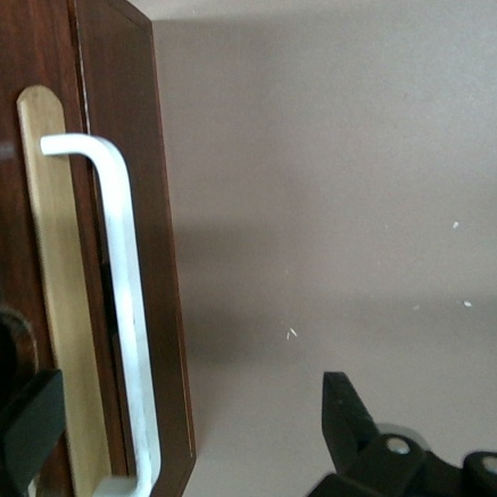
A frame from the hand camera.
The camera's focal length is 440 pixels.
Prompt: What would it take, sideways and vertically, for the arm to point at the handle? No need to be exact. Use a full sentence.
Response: For the TCP to aim directly at the handle, the required in-plane correction is 3 cm to the left and 9 cm up.

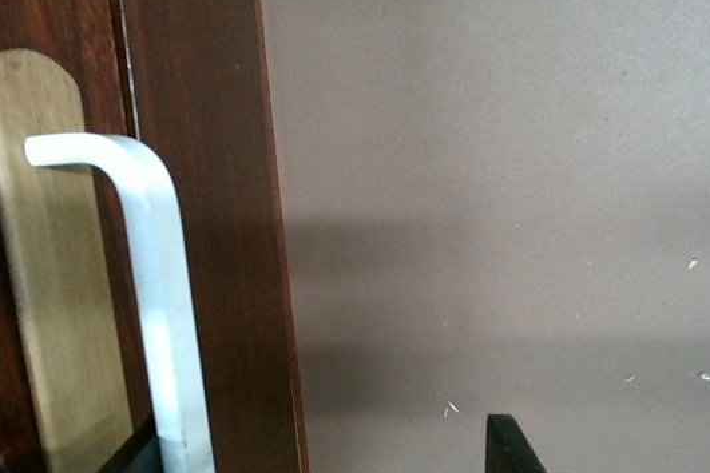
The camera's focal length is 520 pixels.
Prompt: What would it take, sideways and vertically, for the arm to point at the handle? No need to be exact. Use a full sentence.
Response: For the TCP to aim directly at the handle, the required in-plane correction is 4 cm to the left and 8 cm up.

